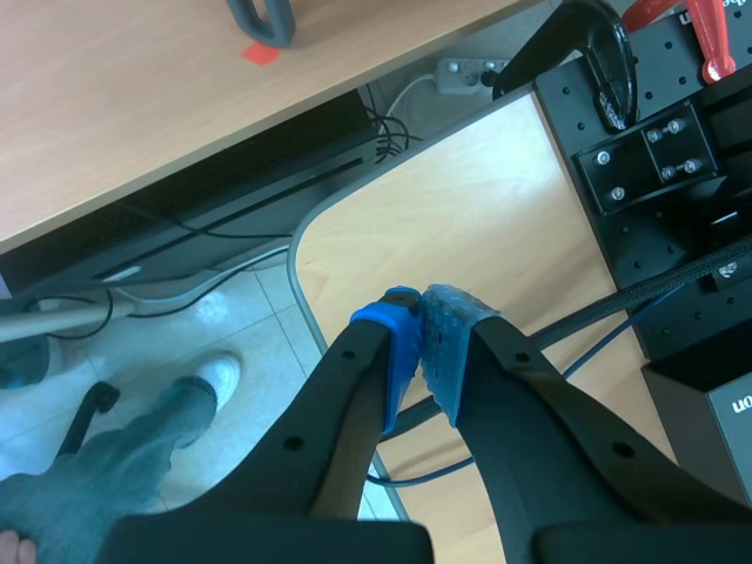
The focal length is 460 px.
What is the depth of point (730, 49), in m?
0.365
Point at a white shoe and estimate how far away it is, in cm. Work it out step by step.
Pixel: (220, 370)
Endpoints: (212, 358), (233, 393)
Size in pixels = sqrt((233 - 212)^2 + (393 - 358)^2) = 41 px
True size: about 9.5 cm
Distance from the camera = focal length * true size / size in pixels = 460 * 9.5 / 41 = 106.6 cm
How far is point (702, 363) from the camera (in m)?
0.346
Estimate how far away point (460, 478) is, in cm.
38.4
